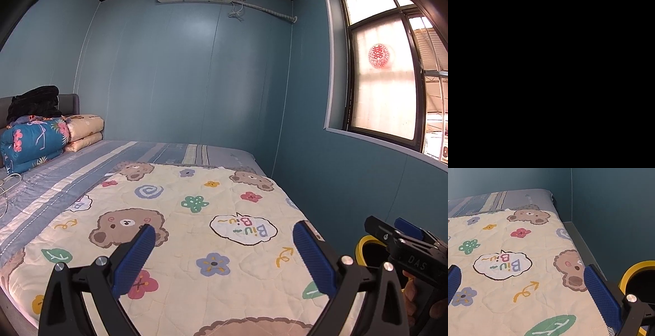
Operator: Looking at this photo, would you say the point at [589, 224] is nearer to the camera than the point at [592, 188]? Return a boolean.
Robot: False
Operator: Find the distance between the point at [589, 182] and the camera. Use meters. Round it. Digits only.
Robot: 1.19
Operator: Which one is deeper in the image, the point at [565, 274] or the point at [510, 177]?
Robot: point at [510, 177]
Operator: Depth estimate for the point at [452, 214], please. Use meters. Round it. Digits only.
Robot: 1.06
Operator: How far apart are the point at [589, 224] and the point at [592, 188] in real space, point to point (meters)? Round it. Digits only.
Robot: 0.33
